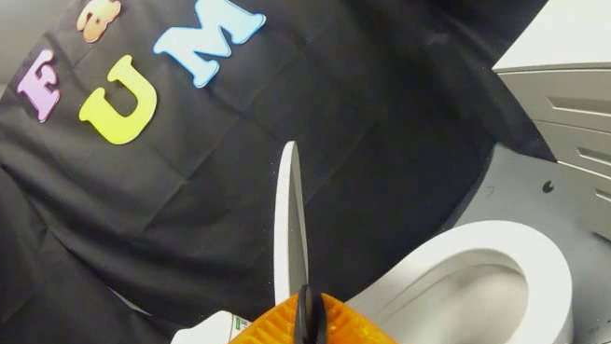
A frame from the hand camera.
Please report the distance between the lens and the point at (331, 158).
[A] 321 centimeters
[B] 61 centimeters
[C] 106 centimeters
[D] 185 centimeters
[C]
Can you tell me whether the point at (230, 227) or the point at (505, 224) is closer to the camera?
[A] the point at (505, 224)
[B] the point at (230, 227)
[A]
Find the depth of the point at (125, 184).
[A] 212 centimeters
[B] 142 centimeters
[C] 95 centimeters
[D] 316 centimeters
[C]
